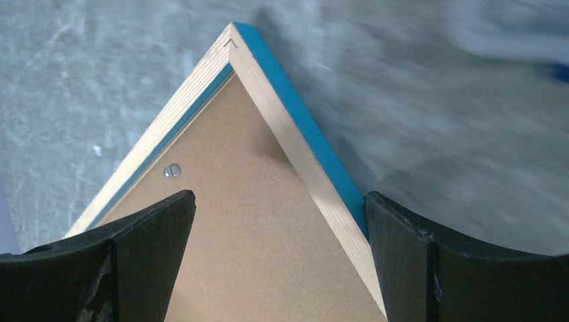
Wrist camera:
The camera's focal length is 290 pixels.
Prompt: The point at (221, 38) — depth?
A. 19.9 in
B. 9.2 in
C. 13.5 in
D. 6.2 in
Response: D. 6.2 in

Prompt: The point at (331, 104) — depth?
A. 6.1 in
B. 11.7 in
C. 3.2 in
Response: A. 6.1 in

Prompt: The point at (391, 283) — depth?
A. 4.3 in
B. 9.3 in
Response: A. 4.3 in

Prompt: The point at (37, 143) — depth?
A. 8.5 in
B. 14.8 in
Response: B. 14.8 in

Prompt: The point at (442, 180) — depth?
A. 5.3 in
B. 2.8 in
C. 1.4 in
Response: A. 5.3 in

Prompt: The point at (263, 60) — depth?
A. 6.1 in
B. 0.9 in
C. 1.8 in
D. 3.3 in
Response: A. 6.1 in

